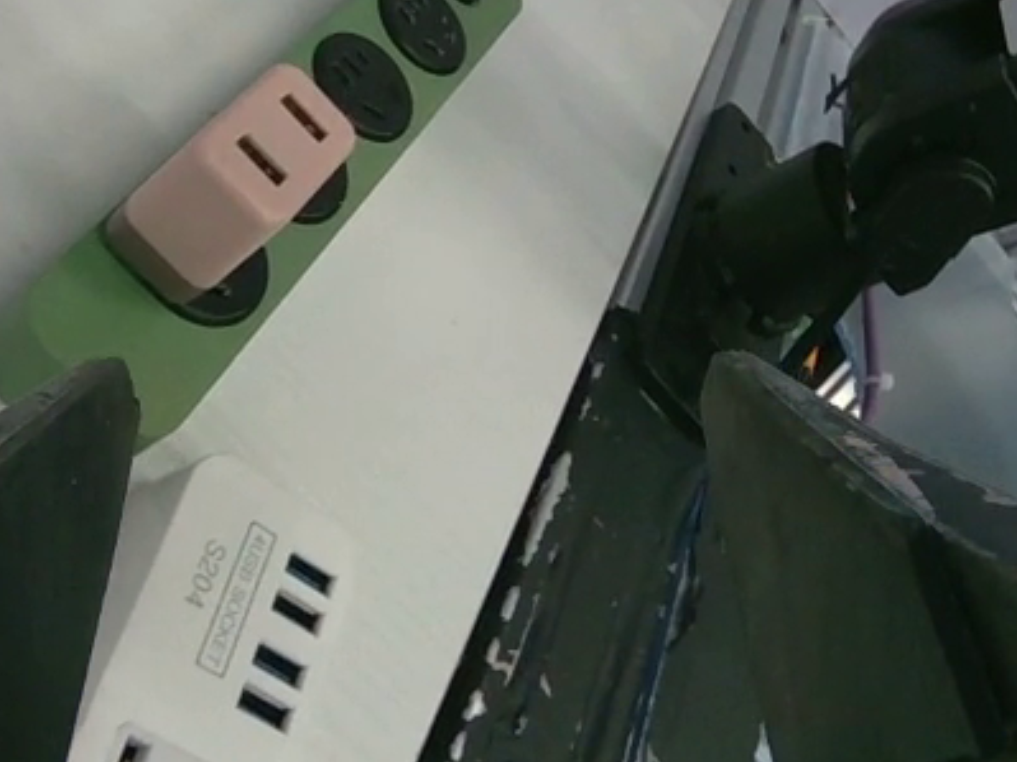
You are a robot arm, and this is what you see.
[request] Which is horizontally closer to the image's right edge, the plug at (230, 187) or the green power strip?
[reply] the green power strip
[request] Moving at the same steady speed straight from the camera, which could the gripper reach last, the green power strip or the plug?
[reply] the green power strip
[request] Splitting the picture with one vertical line so the plug and the green power strip land on different sides, which side gets the plug: left or right?
[reply] left
